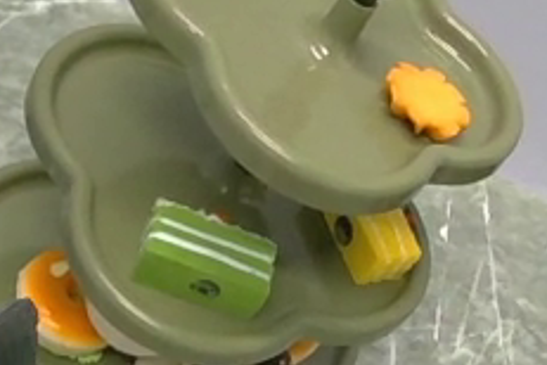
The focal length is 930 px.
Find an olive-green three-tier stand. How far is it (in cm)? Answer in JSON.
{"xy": [240, 105], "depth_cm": 37.3}
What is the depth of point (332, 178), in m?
0.373
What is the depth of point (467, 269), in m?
0.768
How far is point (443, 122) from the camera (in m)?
0.428
